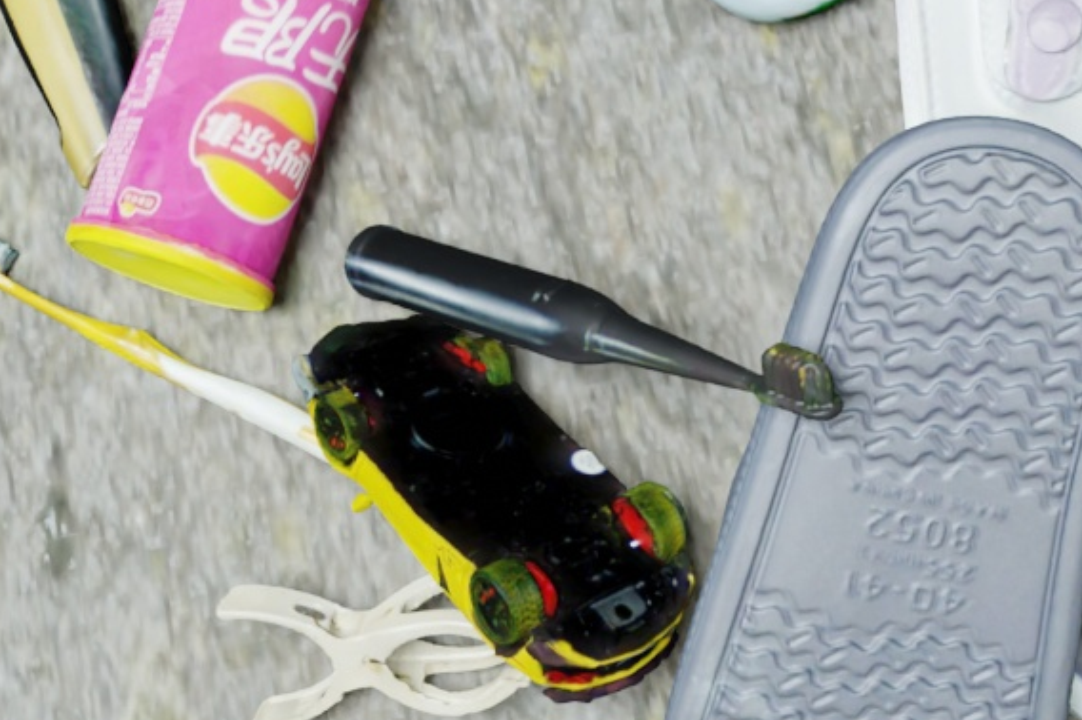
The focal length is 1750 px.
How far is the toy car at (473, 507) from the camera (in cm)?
54.8
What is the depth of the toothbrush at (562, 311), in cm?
52.2
